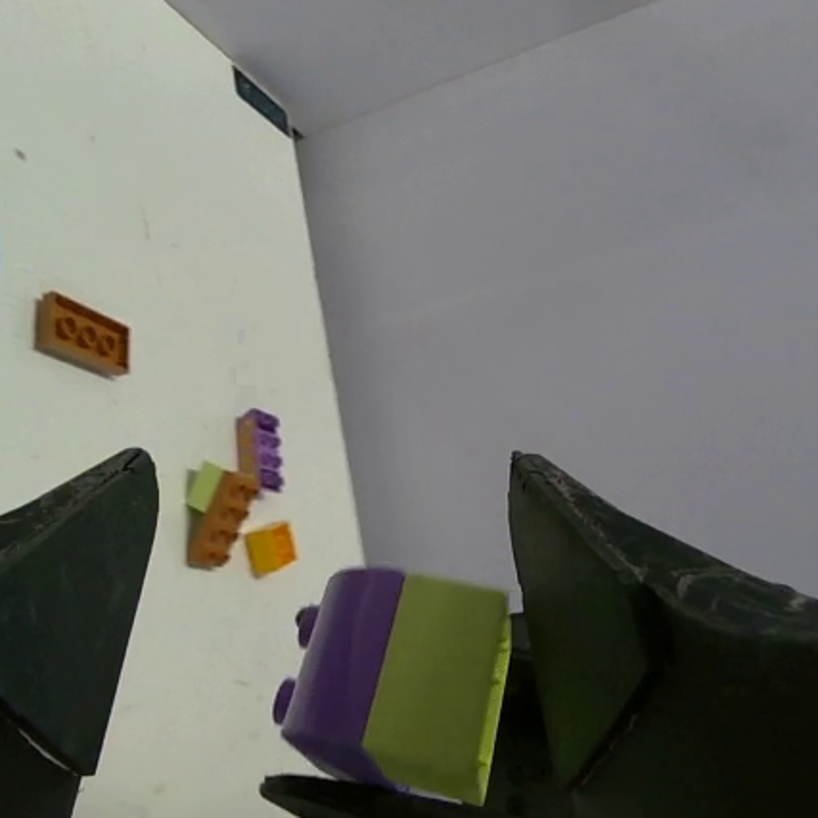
Question: If the orange plastic brick at column 75, row 334 gets towed away from the middle of the image, which side goes last, left or right?
Answer: Right

Question: If the image were cropped to keep only x < width / 2, would the orange plastic brick at column 75, row 334 be cut out?
Answer: No

